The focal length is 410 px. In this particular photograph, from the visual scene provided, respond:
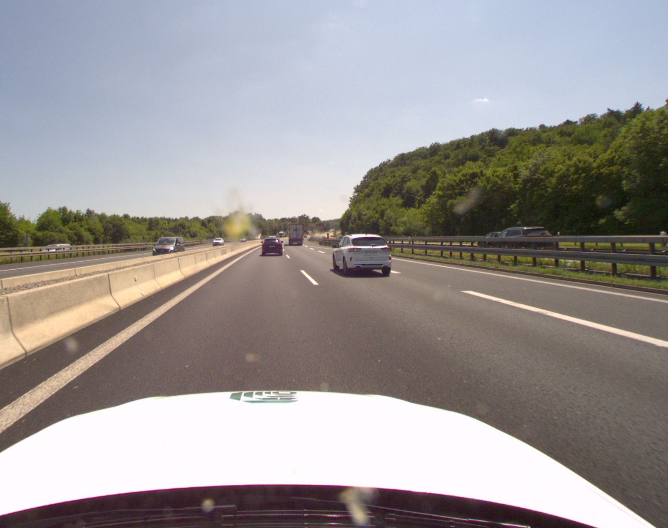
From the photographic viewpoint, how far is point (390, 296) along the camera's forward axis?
10.6 metres

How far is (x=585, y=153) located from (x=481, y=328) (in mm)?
62785

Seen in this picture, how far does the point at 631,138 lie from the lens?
51363 millimetres

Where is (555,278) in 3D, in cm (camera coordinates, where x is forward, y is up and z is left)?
(1614, -44, -746)

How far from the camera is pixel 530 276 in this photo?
16716 millimetres

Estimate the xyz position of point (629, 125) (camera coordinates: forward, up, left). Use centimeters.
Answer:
(5770, 1721, -3552)

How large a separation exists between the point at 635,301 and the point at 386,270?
6.87 m

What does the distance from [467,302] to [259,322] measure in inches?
203

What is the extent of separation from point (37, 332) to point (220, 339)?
262cm

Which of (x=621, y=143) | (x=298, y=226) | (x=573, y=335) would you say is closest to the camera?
(x=573, y=335)

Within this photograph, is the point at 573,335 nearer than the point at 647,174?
Yes

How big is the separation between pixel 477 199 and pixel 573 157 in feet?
58.0

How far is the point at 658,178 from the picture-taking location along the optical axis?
160 ft

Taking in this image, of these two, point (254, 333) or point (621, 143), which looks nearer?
point (254, 333)

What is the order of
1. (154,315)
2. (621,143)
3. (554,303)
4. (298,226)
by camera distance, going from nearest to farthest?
(154,315) → (554,303) → (621,143) → (298,226)

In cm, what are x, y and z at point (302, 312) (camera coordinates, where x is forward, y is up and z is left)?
(852, -97, 73)

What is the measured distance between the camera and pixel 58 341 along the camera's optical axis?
5.63 meters

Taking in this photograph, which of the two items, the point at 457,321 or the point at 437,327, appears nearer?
the point at 437,327

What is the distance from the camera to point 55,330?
5703mm

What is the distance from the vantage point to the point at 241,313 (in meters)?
8.13

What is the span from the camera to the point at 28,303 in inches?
203

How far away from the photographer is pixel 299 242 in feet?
246

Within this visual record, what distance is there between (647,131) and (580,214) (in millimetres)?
11136
